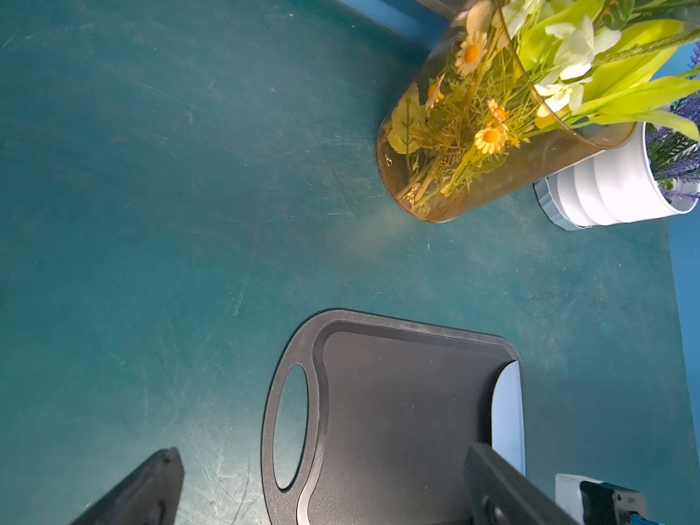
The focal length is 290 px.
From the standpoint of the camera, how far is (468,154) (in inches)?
10.58

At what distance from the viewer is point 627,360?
1.600 ft

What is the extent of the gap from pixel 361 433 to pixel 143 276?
0.233 metres

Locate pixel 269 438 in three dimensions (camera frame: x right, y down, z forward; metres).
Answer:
(-0.069, 0.141, 0.238)

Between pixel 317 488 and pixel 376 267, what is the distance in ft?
0.660

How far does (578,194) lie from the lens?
0.424 meters

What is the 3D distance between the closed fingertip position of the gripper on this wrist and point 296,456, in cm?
18.9

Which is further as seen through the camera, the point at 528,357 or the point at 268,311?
the point at 528,357

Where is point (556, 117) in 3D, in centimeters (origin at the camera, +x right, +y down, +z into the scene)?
(13.7, -9.0, 21.7)

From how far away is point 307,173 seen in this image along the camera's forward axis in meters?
0.305

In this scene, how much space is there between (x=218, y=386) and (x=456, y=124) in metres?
0.283

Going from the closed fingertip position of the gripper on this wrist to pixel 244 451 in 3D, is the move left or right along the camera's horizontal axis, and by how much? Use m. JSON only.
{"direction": "left", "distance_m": 0.080}

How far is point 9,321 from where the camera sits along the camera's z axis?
0.180m

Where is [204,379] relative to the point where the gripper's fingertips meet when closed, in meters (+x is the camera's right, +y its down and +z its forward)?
(-0.111, 0.033, 0.134)

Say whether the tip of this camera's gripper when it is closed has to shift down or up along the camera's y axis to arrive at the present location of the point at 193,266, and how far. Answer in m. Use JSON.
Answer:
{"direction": "up", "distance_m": 0.053}

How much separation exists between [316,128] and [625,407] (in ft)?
1.898

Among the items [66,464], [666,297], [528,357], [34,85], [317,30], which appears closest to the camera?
[66,464]

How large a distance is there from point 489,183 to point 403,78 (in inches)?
7.57

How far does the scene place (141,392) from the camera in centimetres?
20.4

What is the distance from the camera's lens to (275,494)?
9.10 inches

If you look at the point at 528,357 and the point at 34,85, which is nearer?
the point at 34,85

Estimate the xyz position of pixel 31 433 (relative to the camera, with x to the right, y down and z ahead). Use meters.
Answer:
(-0.215, 0.107, 0.173)

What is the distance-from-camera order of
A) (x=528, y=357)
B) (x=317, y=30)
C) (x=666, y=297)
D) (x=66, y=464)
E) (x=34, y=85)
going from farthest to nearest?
(x=666, y=297)
(x=528, y=357)
(x=317, y=30)
(x=34, y=85)
(x=66, y=464)

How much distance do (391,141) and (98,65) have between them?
0.271 meters

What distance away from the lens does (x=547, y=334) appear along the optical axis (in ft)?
1.369

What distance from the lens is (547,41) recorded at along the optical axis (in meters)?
0.213
